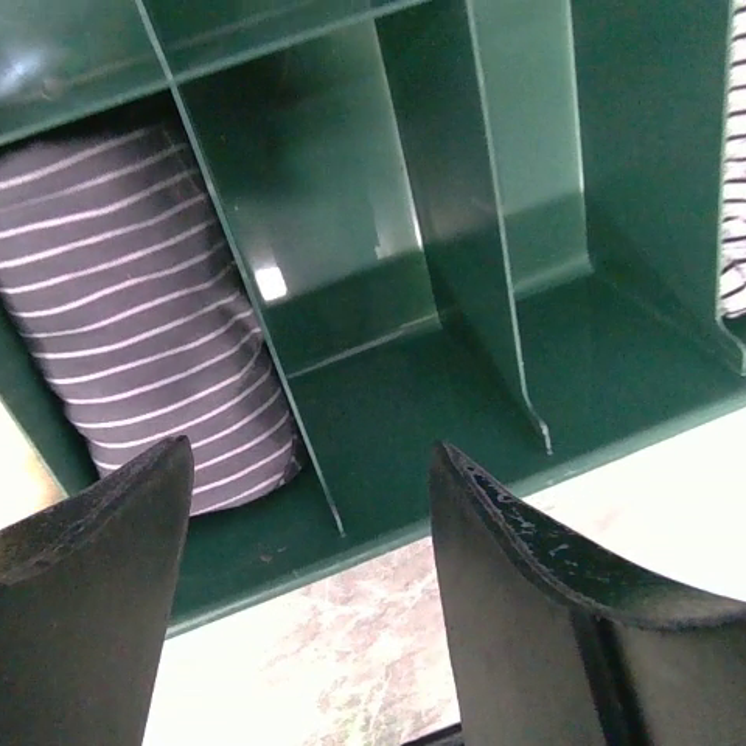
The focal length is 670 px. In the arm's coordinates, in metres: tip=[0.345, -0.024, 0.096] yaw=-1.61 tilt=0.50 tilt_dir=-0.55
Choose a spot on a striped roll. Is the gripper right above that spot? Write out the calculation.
Striped roll: pixel (84, 213)
Where the gripper would land: (284, 392)
Gap right in the image ≈ -0.043 m
Gap up in the image ≈ 0.048 m
Image right, in the arm's axes = (cos(yaw), sin(yaw)) = (cos(-1.61), sin(-1.61)) = (-0.039, -0.999)
Image up, in the arm's axes = (-sin(yaw), cos(yaw)) = (0.999, -0.039)
Move = gap right * image right + gap up * image up = -0.043 * (-0.039, -0.999) + 0.048 * (0.999, -0.039) = (0.050, 0.041) m
Target = tip + move = (0.345, -0.024) + (0.050, 0.041) = (0.395, 0.017) m
Distance to move = sqrt(0.050^2 + 0.041^2) = 0.065 m
Lined up (within 0.02 m)? 0.065 >= 0.02, so no
